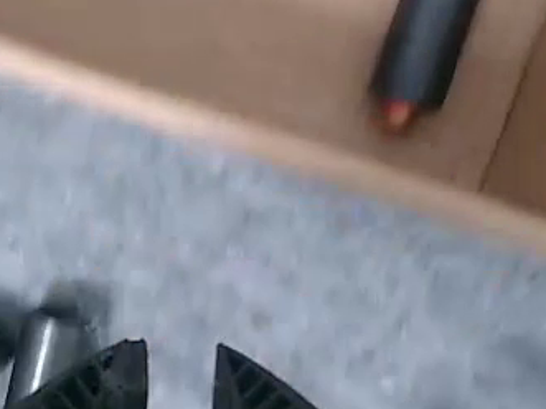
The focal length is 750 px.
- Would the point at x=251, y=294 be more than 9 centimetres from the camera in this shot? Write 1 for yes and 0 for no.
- 1
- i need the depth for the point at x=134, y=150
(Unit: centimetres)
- About 19.5 centimetres
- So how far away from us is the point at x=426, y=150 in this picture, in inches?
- About 8.0 inches
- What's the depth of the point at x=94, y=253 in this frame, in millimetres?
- About 198 millimetres
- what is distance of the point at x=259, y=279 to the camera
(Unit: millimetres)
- About 202 millimetres
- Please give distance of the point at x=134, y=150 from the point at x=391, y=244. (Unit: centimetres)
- About 7.3 centimetres
